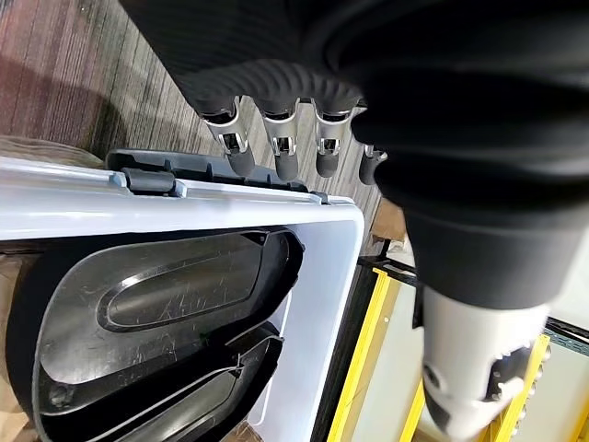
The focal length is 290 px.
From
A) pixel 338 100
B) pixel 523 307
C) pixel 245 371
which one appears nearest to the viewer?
pixel 523 307

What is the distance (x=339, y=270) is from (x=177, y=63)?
32.6 cm

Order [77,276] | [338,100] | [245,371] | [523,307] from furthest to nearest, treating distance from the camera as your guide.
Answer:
[245,371]
[77,276]
[338,100]
[523,307]

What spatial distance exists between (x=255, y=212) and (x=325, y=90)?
0.129 metres

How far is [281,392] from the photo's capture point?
417 millimetres

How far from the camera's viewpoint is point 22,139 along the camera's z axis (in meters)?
0.389

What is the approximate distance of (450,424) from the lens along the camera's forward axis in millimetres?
74

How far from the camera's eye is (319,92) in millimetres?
93

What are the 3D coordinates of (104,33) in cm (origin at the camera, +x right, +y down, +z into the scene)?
(-29.1, -30.3, 42.6)

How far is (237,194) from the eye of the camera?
0.660 ft

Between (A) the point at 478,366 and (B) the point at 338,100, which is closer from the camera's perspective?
(A) the point at 478,366

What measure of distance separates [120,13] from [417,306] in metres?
0.591

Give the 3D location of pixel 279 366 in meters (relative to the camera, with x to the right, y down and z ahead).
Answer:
(-0.031, 0.187, 0.417)

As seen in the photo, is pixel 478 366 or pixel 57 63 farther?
pixel 57 63

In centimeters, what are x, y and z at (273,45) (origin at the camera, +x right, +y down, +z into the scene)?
(-0.6, -4.5, 6.8)

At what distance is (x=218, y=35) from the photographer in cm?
6.8

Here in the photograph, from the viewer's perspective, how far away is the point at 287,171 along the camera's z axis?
18.8 centimetres

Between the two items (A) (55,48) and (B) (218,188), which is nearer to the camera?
(B) (218,188)

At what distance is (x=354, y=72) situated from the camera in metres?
0.059

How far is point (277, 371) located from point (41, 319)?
342mm

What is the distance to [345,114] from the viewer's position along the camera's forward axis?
0.138m

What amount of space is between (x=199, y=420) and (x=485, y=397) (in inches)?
12.94

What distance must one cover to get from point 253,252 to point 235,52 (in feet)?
0.875
